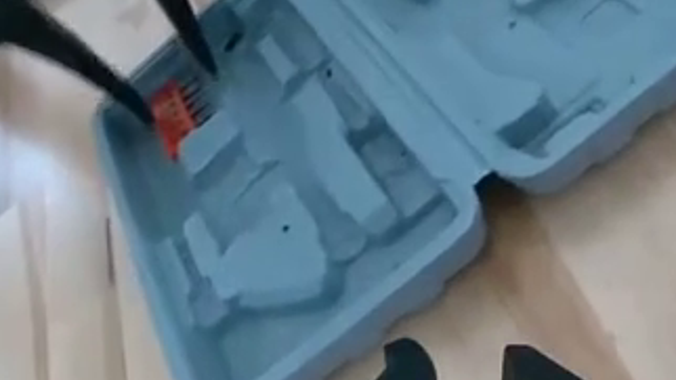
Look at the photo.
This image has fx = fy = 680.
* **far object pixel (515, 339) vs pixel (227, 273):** pixel (227, 273)
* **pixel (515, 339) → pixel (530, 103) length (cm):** 8.0
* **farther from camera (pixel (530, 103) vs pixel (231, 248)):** pixel (231, 248)
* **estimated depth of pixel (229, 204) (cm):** 29.6
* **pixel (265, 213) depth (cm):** 27.9
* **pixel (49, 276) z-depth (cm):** 35.0
